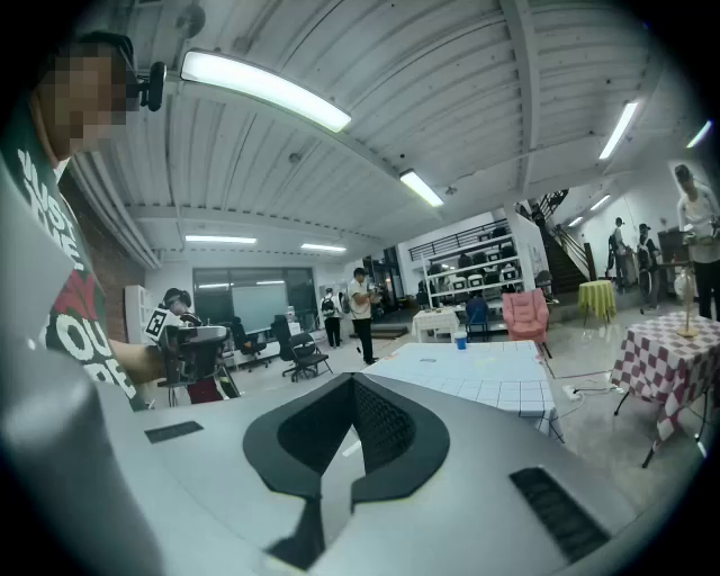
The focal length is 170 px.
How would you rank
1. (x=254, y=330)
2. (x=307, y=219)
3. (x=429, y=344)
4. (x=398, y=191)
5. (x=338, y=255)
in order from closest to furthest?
(x=429, y=344) < (x=398, y=191) < (x=307, y=219) < (x=254, y=330) < (x=338, y=255)

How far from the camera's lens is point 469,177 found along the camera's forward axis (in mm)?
2302

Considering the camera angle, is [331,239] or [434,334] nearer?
[434,334]

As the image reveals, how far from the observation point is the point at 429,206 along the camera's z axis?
2.985 m

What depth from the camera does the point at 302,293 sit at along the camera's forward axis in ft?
17.731

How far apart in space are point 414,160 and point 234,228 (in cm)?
325.0

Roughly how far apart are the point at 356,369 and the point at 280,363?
1.865m

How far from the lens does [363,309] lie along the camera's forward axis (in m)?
3.032

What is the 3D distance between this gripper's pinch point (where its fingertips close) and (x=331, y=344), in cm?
505.9

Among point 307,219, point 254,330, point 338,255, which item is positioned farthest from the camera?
point 338,255

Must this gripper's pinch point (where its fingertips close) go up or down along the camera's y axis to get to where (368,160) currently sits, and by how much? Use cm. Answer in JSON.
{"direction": "up", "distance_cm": 147.3}

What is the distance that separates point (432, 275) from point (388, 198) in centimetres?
190.2

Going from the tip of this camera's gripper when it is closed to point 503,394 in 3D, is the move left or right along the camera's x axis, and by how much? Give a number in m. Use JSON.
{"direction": "right", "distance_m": 0.469}

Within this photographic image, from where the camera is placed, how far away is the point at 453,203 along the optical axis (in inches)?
125.15

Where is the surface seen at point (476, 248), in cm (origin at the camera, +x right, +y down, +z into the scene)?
(250.9, -88.0, 314.5)

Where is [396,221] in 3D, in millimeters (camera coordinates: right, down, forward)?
(915, -1632, 3849)

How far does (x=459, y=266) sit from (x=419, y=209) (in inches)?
58.68

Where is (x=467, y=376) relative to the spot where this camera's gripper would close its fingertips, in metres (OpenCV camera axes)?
(0.449, 0.298, 0.470)

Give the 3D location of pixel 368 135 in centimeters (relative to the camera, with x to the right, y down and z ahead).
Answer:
(11.4, -170.5, 150.7)

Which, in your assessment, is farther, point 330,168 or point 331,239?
point 331,239

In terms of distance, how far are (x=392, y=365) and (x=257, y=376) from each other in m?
3.240

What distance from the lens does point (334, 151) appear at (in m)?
1.672

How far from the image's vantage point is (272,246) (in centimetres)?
413.4

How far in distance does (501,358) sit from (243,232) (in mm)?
4017

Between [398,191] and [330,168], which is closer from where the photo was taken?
[330,168]

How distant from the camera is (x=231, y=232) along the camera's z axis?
277.6 cm

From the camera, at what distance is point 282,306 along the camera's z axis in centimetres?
489.3
